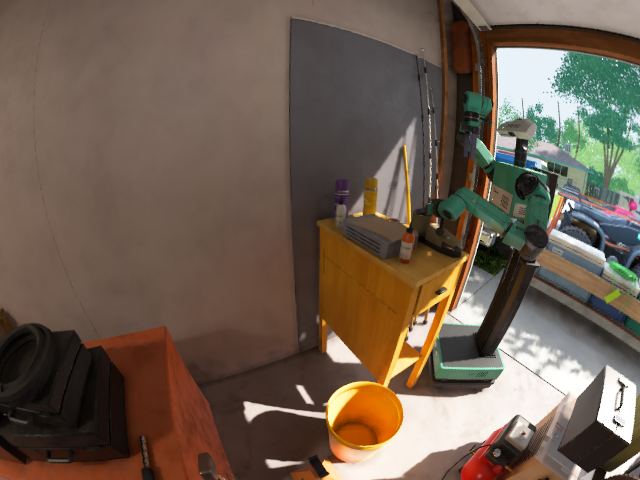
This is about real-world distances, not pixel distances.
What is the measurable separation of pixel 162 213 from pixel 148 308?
465 mm

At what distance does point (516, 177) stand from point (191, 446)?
1464 mm

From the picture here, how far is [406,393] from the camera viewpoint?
3.900 feet

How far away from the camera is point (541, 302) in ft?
5.80

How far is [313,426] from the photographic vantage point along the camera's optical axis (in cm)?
102.5

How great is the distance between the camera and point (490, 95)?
1.14 m

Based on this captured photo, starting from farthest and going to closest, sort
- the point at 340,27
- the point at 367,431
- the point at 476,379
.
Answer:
the point at 476,379
the point at 367,431
the point at 340,27

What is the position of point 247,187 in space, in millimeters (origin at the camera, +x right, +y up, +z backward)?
(-303, 219, -971)

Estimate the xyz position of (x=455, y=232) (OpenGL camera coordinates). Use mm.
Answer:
(1085, 60, -1746)

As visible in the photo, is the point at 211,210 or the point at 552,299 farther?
the point at 552,299

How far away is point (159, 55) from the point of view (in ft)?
1.89

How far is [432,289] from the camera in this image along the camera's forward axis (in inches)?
30.76

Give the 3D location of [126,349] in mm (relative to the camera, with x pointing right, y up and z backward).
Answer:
(-720, -407, -640)

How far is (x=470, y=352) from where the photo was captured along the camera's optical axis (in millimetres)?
1149

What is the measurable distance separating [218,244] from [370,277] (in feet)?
2.13

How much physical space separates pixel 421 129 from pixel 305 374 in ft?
5.54

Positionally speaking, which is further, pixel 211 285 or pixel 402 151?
pixel 402 151

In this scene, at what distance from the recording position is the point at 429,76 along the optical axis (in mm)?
1205

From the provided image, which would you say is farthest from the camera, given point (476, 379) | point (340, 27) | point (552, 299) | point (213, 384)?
point (552, 299)

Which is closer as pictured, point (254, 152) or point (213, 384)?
point (254, 152)

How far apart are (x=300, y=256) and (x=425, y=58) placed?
146.4 cm

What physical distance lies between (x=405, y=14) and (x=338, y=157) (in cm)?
107.2

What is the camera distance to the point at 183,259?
933 mm
